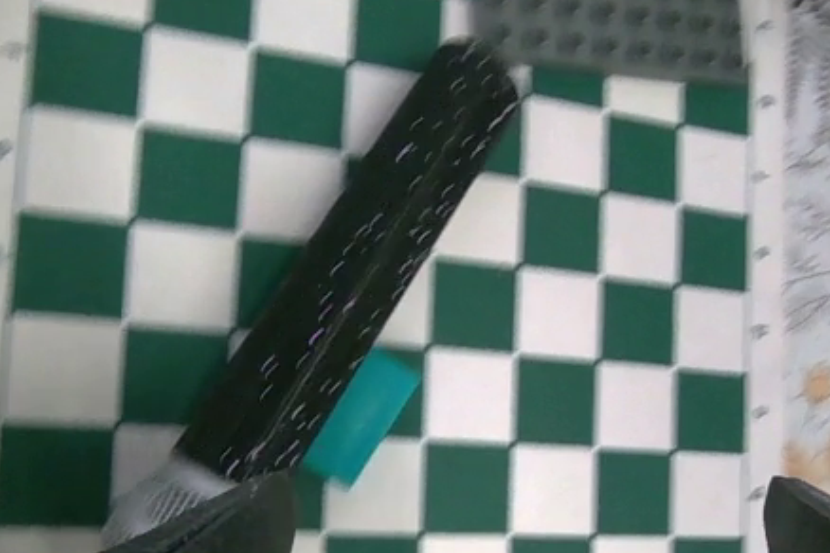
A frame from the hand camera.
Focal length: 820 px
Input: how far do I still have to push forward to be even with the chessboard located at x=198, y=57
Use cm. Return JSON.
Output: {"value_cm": 21.1}
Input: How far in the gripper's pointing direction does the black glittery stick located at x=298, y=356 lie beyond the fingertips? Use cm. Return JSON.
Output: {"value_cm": 10.4}
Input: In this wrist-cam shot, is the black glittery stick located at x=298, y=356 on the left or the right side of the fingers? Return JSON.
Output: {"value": "left"}
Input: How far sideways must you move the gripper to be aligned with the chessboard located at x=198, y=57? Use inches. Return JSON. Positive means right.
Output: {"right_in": -4.9}
